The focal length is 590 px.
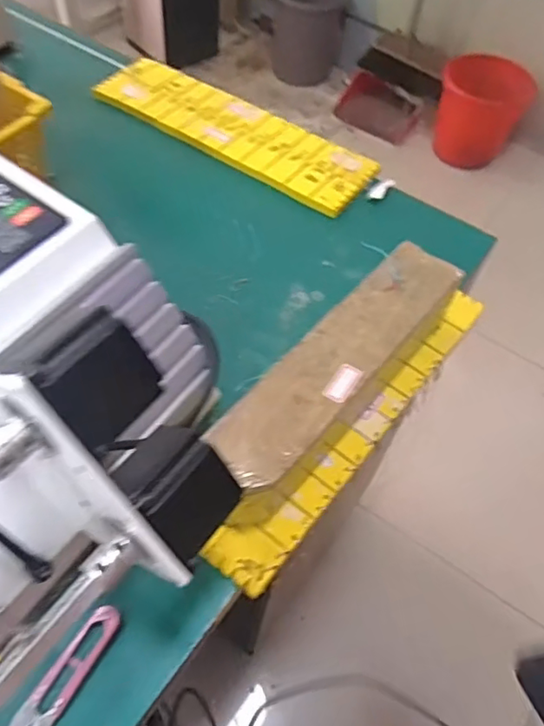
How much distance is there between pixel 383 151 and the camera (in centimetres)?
194.5

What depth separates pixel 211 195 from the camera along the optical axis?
0.635 m

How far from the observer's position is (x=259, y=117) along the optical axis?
707 mm

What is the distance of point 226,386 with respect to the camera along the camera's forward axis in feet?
1.660

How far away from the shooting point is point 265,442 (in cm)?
39.9

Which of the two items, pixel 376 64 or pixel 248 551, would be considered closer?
pixel 248 551

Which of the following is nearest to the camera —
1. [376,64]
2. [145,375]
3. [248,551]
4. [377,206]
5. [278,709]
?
[145,375]

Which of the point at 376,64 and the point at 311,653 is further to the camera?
the point at 376,64

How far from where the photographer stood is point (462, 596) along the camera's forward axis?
3.502 ft

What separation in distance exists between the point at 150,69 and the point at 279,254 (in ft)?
1.115

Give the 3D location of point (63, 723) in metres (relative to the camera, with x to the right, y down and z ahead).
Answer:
(-0.130, 0.225, 0.357)

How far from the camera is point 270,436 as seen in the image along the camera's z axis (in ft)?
1.319

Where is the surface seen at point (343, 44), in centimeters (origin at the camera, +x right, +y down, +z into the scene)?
(23.3, -104.9, 199.5)

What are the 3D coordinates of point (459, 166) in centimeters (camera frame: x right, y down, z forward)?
(57.3, -60.1, 184.5)

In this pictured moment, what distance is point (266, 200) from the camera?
64.0 cm

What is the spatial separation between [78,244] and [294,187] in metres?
0.304

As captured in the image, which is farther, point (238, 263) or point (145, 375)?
point (238, 263)

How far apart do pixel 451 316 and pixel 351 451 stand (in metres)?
0.175

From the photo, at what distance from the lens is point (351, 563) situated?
1107mm

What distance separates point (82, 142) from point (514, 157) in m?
1.510

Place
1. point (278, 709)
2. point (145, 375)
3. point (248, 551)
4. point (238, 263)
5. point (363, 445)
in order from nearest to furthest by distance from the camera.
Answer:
point (145, 375)
point (248, 551)
point (363, 445)
point (238, 263)
point (278, 709)

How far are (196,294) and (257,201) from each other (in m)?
0.146

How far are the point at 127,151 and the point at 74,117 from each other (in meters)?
0.089
